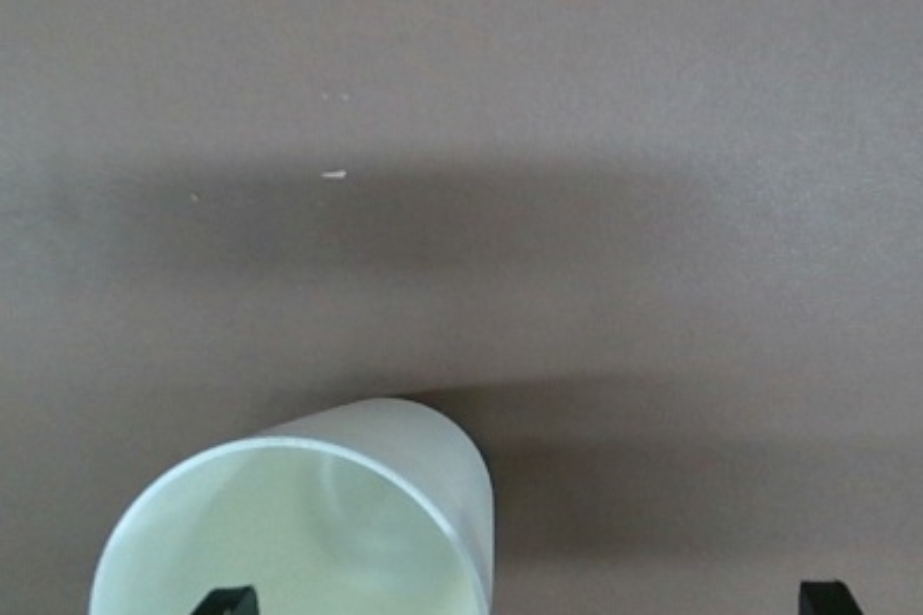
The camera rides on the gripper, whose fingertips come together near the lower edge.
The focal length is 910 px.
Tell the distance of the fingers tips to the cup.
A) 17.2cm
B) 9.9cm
B) 9.9cm
